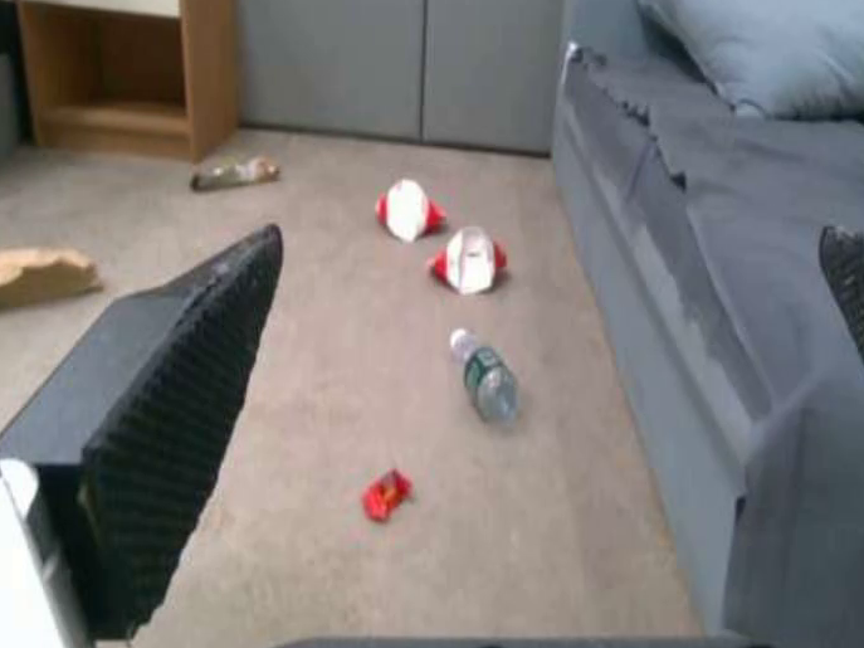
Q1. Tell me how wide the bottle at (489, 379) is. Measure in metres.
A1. 0.060 metres.

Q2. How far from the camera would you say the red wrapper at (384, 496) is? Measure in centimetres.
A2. 69.8 centimetres.

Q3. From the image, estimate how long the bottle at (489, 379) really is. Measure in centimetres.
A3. 13.9 centimetres.

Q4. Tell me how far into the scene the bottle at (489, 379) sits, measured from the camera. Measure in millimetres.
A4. 817 millimetres.

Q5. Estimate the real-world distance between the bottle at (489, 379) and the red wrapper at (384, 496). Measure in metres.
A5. 0.186 metres.

